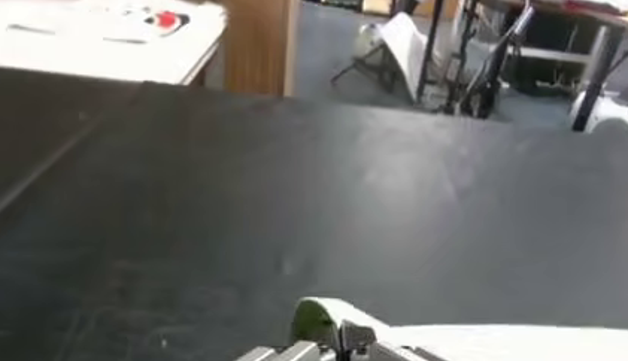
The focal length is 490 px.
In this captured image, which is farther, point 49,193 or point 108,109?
point 108,109

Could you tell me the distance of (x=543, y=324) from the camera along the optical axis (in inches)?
10.82

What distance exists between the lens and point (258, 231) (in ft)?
1.07

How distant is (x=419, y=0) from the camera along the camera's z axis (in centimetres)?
369.1

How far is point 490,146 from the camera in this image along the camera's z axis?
1.643 feet

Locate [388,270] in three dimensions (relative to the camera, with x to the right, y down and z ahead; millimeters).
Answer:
(47, 57, 304)

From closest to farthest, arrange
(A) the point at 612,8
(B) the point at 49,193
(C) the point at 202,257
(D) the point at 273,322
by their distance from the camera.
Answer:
1. (D) the point at 273,322
2. (C) the point at 202,257
3. (B) the point at 49,193
4. (A) the point at 612,8

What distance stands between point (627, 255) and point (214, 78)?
0.93 metres

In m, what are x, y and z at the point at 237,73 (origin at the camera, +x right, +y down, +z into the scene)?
(-0.171, -0.237, 1.124)

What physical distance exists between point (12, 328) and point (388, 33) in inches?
122.11

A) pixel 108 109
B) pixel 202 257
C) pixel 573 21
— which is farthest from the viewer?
pixel 573 21

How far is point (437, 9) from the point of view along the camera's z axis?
3.11 metres

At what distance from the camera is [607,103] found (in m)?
2.66

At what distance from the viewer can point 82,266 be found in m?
0.27

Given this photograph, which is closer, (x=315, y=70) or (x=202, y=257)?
(x=202, y=257)

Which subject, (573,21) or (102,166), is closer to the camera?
(102,166)

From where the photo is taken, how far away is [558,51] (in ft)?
12.05

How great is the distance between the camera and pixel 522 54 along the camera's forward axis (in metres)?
3.78

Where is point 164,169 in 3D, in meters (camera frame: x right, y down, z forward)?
(-0.116, -0.008, 0.386)

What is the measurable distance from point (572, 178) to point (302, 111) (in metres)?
0.27

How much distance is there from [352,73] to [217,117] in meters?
3.25

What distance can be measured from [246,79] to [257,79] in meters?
0.04

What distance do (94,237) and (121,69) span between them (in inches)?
14.36
